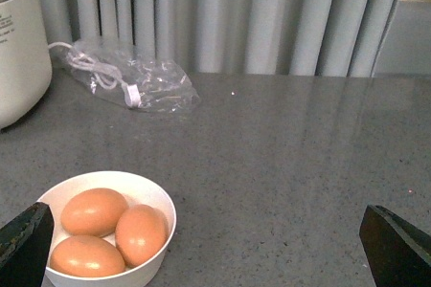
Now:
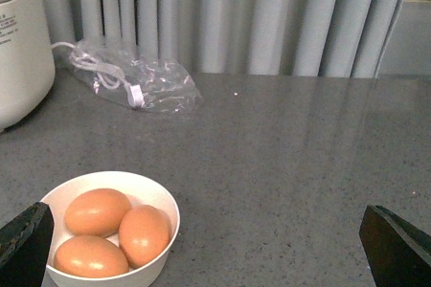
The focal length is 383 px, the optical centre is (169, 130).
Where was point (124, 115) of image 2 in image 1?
[121, 115]
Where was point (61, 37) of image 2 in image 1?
[58, 37]
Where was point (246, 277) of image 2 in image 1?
[243, 276]
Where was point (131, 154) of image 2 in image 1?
[128, 154]
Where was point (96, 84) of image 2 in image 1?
[93, 84]
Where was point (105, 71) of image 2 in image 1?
[102, 71]
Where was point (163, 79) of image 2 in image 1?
[160, 79]
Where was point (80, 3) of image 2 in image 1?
[77, 3]
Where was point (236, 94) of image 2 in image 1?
[233, 93]
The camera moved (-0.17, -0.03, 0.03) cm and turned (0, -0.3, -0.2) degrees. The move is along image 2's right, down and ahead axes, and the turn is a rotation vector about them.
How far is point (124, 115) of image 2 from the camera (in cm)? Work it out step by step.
Same point in image 1: (121, 115)
Lens distortion: small
Corrected for the turn = (121, 115) rotated by (0, 0.3, 0.2) degrees = (123, 115)
Parallax in x = 123 - 124 = -1 px, too small to triangulate
Estimated depth ≈ 55.3 cm
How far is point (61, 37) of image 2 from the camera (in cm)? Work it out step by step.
Same point in image 1: (58, 37)
Lens distortion: small
Corrected for the turn = (58, 37) rotated by (0, 0.3, 0.2) degrees = (60, 37)
Parallax in x = 60 - 61 = -1 px, too small to triangulate
Estimated depth ≈ 67.4 cm
